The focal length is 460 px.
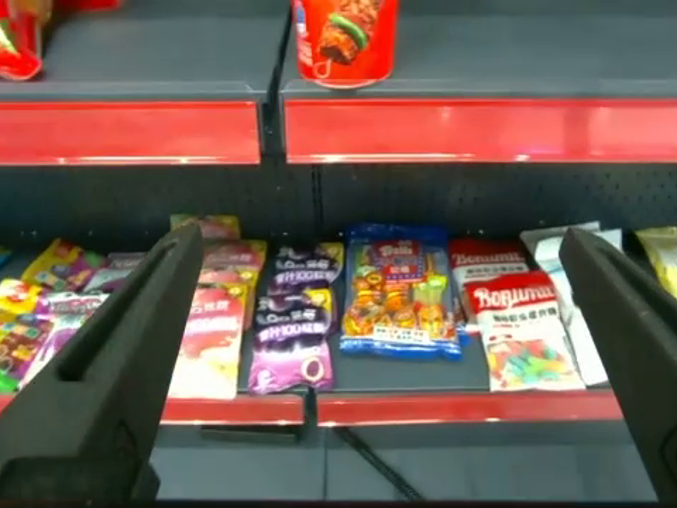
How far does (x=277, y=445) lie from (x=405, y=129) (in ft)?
2.644

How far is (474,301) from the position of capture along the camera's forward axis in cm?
64.6

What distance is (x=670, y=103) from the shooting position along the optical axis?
0.285m

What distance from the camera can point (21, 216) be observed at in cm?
77.5

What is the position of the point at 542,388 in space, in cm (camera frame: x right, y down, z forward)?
(26.3, 17.4, 58.4)

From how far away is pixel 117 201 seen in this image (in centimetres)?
75.0

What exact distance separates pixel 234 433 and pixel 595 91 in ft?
2.925

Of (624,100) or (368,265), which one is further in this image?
(368,265)

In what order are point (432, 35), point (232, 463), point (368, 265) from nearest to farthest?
1. point (432, 35)
2. point (368, 265)
3. point (232, 463)

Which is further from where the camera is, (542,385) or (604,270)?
(542,385)

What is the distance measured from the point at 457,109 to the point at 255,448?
0.834m

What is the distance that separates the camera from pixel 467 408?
59.1 cm

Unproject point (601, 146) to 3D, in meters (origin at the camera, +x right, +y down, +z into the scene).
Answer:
(0.170, -0.070, 0.295)

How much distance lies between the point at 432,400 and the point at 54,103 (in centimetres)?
50.3

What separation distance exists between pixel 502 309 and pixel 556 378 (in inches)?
4.34

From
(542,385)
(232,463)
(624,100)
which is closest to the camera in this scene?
(624,100)

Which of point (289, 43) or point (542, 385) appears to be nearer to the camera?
point (289, 43)

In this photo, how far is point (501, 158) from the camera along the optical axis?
30.0 centimetres

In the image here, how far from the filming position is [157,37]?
372 mm

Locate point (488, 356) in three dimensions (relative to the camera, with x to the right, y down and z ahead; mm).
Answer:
(202, 138, 611)

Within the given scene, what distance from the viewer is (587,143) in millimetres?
295

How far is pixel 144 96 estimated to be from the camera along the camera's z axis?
11.83 inches

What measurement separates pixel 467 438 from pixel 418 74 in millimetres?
832
